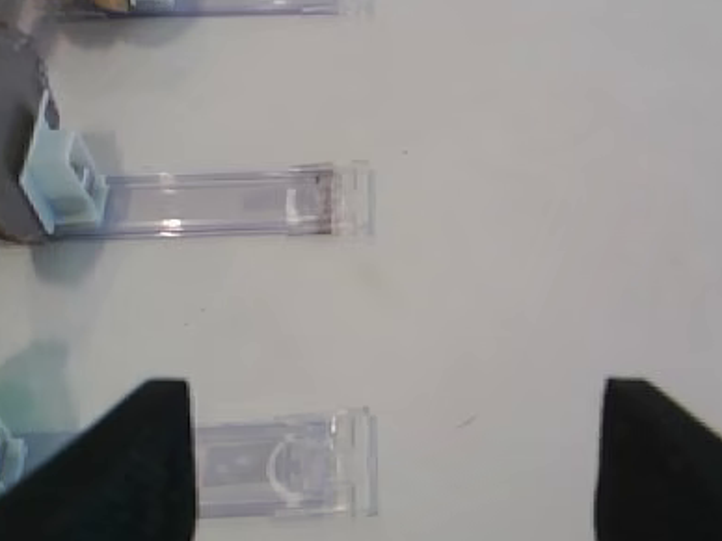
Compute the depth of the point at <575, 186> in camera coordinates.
Somewhere near 40.6cm.
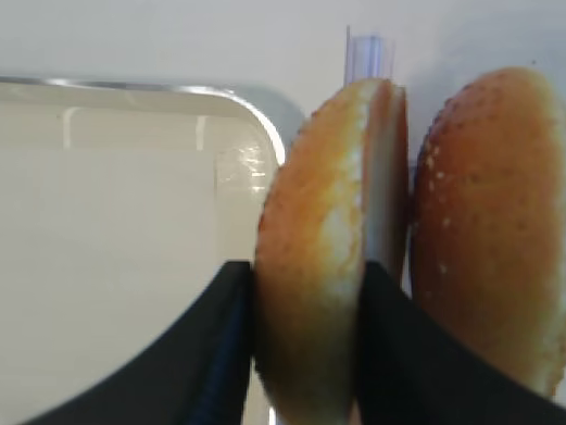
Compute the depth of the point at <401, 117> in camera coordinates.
Somewhere near 14.0cm.
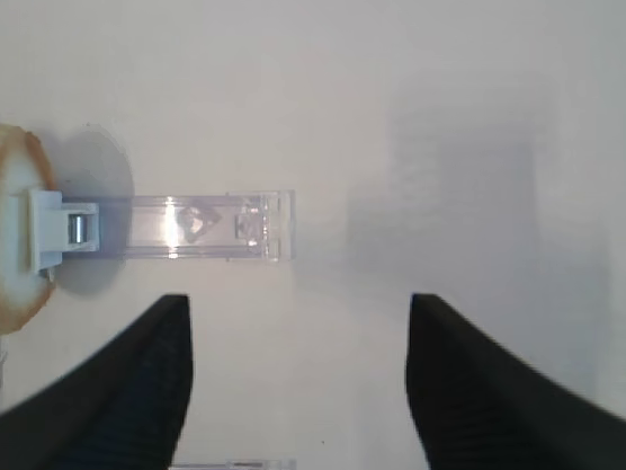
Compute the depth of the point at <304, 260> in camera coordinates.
Somewhere near 30.1cm.
